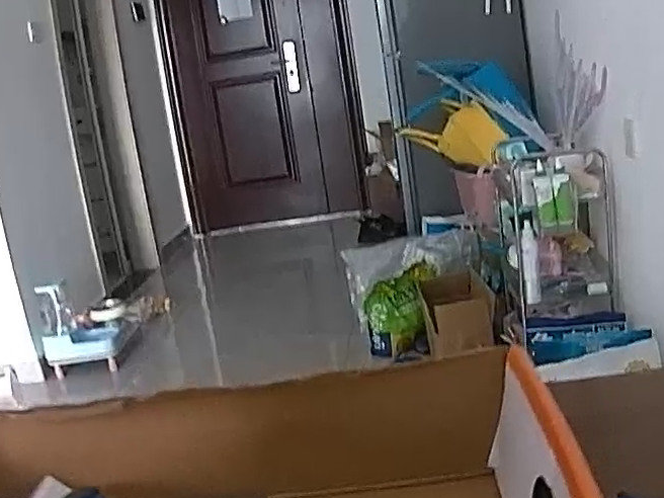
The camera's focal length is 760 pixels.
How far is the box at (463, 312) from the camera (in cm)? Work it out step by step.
Physical span ~ 19.1 cm
Opposite edges: (427, 319), (493, 307)
Span in the image = sqrt((493 - 427)**2 + (319 - 307)**2) = 67 px
Depth = focal length * physical span / span in the image = 760 * 19.1 / 67 = 216.7 cm
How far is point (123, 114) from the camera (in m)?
3.780
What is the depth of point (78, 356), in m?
2.708
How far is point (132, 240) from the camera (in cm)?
390.8
